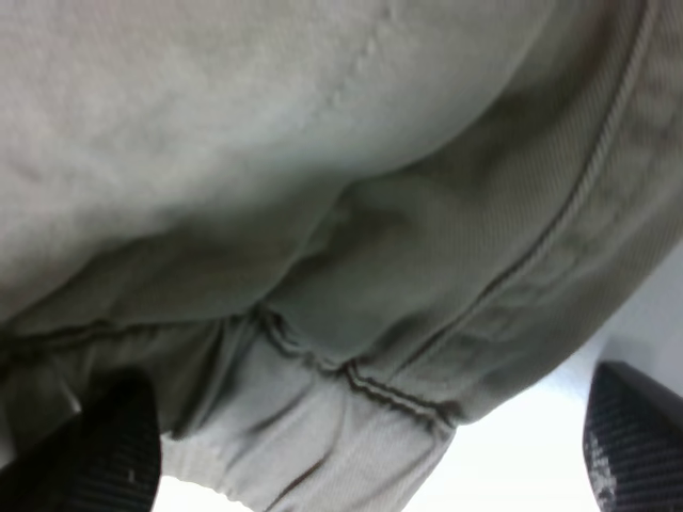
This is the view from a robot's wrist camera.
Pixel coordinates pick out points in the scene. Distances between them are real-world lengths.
**Question:** Please estimate how far pixel (672, 382) lies from pixel (507, 434).
**Answer:** 29 millimeters

**Question:** Give me the range from the camera to pixel (507, 434).
**Answer:** 120 millimeters

**Question:** Depth estimate for pixel (672, 382), please.
**Answer:** 110 millimeters

